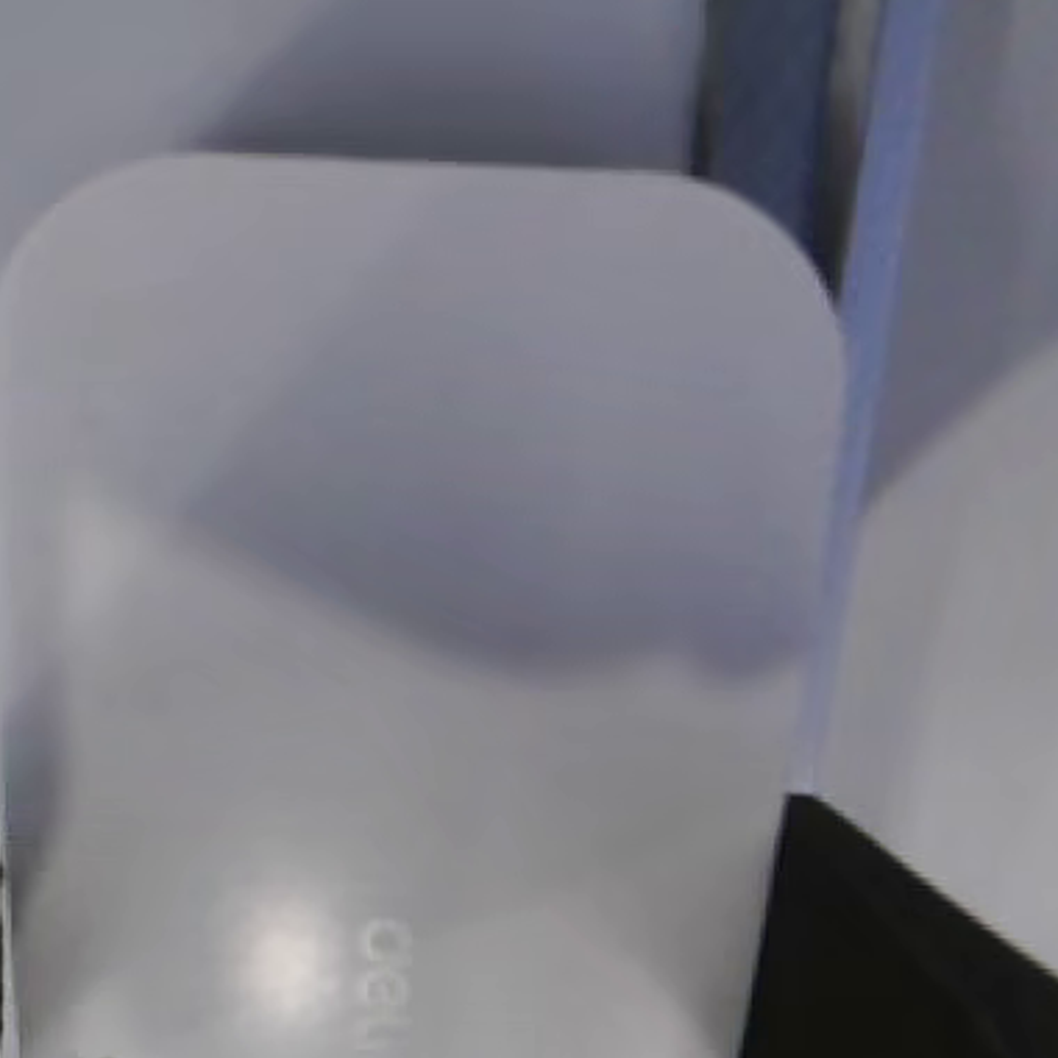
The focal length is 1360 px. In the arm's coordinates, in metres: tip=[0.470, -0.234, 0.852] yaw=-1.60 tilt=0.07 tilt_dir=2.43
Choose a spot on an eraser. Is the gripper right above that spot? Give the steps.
Eraser: at (399, 705)
Where the gripper would land: (360, 884)
Error right in the image ≈ 0.002 m
Error up in the image ≈ 0.023 m
Image right, in the arm's axes = (cos(yaw), sin(yaw)) = (cos(-1.60), sin(-1.60)) = (-0.029, -1.000)
Image up, in the arm's axes = (-sin(yaw), cos(yaw)) = (1.000, -0.029)
Move = error right × image right + error up × image up = 0.002 × (-0.029, -1.000) + 0.023 × (1.000, -0.029) = (0.023, -0.003) m
Goal = tip + move = (0.470, -0.234) + (0.023, -0.003) = (0.493, -0.237) m
Length of the move = √(0.023² + (-0.003)²) = 0.023 m
Lined up (within 0.02 m)? 0.023 ≥ 0.02, so no
